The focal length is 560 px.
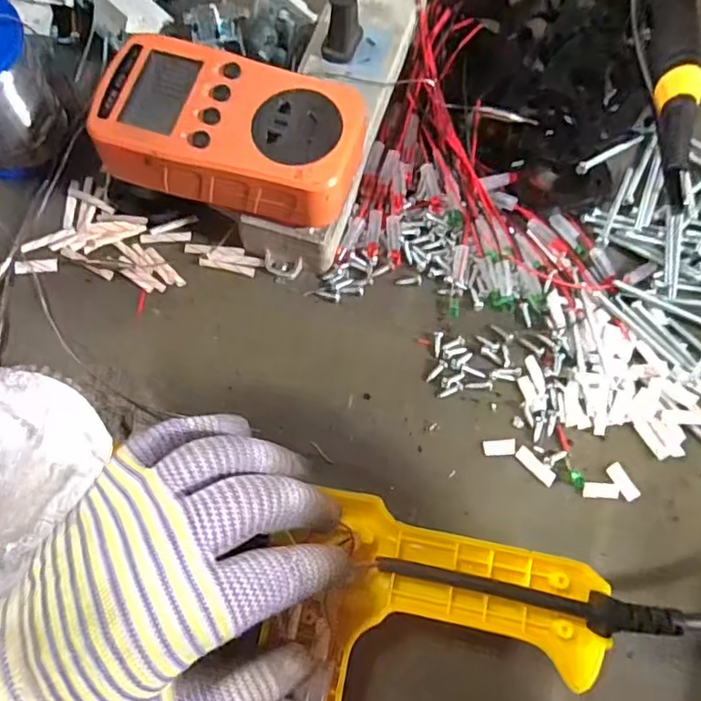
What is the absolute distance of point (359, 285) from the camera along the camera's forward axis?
1.064 ft

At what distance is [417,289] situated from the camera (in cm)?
32.8

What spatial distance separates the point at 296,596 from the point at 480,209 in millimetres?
236

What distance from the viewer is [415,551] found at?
0.820 feet

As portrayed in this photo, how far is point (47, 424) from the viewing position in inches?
9.88

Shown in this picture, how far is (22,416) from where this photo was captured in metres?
0.249

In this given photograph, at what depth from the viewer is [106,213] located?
32.7 cm

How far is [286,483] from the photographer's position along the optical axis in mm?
199

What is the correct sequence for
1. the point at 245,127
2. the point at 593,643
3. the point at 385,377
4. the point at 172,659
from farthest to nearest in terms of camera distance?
the point at 385,377
the point at 245,127
the point at 593,643
the point at 172,659

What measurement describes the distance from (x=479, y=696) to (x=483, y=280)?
216mm

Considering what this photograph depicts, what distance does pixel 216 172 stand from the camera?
278 mm

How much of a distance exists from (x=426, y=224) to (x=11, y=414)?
0.797ft

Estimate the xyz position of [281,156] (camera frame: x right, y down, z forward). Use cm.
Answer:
(-3.4, -8.8, 27.5)

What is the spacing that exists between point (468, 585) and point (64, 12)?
0.405 meters

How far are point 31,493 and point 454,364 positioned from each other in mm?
223

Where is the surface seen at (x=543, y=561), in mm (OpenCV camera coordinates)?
(85, 95, 247)

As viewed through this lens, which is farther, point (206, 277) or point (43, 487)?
point (206, 277)

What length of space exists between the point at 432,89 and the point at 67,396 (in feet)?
0.849

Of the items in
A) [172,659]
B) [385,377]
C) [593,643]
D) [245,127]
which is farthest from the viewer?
[385,377]

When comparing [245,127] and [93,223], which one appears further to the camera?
[93,223]

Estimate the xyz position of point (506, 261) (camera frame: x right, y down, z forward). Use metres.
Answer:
(0.083, -0.045, 0.328)

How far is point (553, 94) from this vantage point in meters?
0.367

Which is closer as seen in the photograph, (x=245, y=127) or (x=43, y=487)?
(x=43, y=487)
